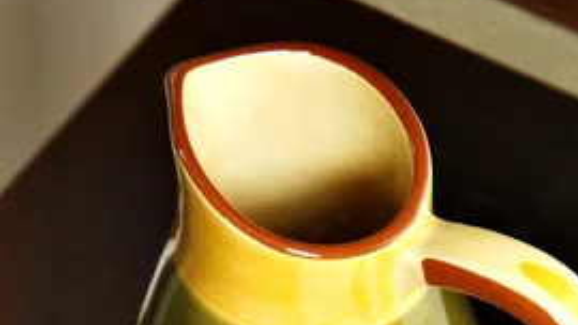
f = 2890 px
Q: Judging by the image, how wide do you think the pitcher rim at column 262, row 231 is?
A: 8.5 cm
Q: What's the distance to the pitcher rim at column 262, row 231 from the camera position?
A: 88.3 cm
